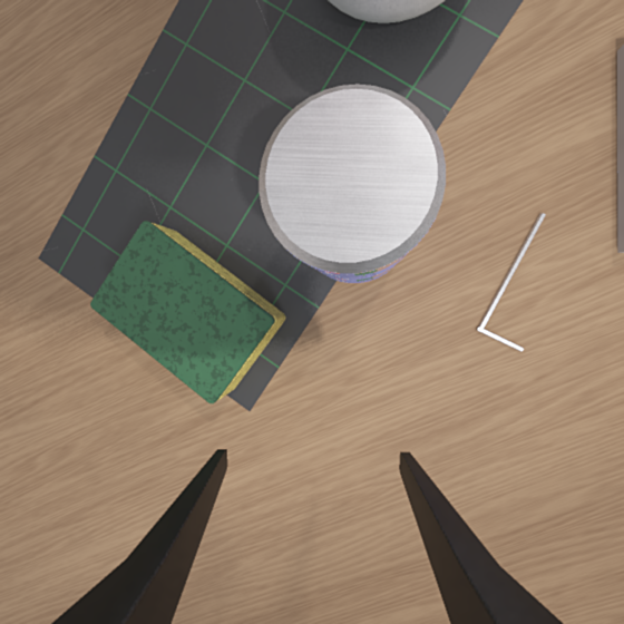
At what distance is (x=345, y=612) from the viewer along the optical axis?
0.259 metres

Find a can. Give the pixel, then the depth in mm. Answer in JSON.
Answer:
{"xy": [352, 181], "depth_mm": 136}

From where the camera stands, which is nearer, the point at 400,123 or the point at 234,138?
the point at 400,123

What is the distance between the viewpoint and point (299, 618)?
0.867 feet

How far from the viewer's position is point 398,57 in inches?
9.31

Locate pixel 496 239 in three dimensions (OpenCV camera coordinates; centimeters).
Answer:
(12.2, -4.8, 23.4)

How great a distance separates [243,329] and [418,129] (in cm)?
14.4

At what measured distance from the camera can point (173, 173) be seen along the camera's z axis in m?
0.262

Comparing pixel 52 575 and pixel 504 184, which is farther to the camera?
pixel 52 575

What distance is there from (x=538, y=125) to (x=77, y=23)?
1.120 ft

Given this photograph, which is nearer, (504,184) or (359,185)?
(359,185)

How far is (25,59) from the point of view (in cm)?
27.6

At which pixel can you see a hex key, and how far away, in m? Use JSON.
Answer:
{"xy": [505, 284], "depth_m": 0.231}

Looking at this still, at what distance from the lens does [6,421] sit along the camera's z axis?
0.293 metres

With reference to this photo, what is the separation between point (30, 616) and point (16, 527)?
3.03 inches

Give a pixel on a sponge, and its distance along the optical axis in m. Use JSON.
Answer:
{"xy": [186, 311], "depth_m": 0.225}

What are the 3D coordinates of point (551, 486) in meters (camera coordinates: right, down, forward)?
(0.159, 0.116, 0.235)

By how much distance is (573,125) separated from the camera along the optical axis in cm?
22.4

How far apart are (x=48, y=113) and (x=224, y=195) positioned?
0.159m

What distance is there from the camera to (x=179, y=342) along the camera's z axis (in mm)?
226
